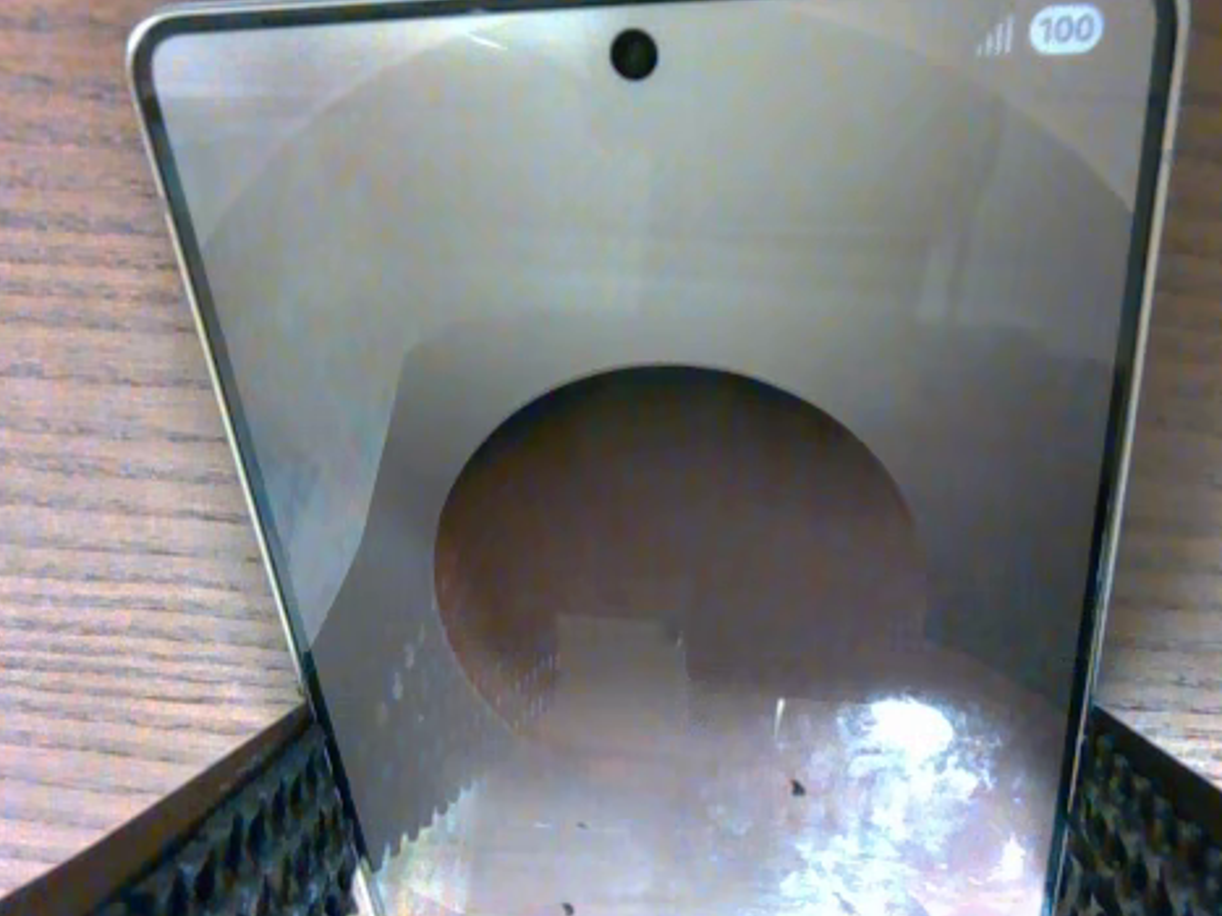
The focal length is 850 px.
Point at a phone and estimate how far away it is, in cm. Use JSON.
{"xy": [668, 257], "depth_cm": 7.1}
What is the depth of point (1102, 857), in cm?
9.0
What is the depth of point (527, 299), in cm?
7.3
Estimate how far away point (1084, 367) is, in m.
0.074
